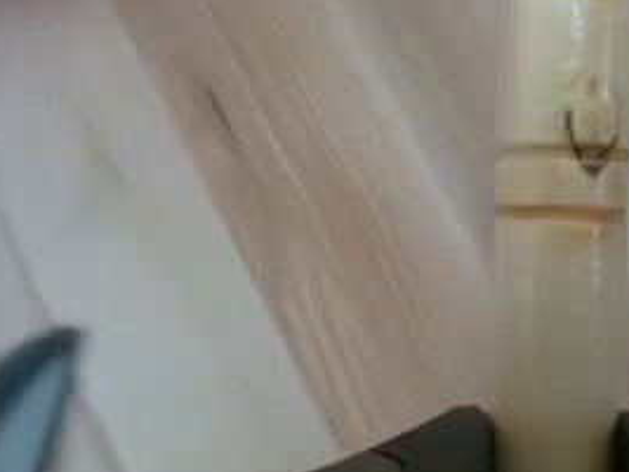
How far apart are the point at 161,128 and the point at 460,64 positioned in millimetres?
65

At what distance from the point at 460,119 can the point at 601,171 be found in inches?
2.74

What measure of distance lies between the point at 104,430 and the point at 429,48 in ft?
0.340

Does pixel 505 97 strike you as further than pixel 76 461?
No

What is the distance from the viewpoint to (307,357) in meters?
0.156

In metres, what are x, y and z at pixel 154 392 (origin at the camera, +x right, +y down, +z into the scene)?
(-0.032, 0.033, 0.166)

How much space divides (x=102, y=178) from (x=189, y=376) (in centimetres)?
4.7

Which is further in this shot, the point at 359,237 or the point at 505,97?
the point at 359,237

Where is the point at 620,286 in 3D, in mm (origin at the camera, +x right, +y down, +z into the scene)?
(37, 6, 88)

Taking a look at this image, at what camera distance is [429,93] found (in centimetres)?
15.6

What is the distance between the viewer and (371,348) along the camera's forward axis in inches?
5.98

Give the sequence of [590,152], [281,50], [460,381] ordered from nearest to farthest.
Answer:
1. [590,152]
2. [460,381]
3. [281,50]

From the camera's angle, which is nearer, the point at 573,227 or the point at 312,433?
the point at 573,227

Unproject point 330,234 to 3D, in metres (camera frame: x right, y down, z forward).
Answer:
(0.004, 0.000, 0.158)

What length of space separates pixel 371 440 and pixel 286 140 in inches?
2.50

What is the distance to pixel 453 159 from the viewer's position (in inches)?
5.99

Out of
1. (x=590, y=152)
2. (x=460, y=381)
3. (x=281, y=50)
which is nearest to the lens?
(x=590, y=152)

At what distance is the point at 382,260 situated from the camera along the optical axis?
0.154 metres

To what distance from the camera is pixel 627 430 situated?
8.3 centimetres

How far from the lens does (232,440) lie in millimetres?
159

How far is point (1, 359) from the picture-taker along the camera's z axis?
0.179 metres

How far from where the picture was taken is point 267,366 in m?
0.159

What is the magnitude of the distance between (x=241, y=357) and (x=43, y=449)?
0.154 ft
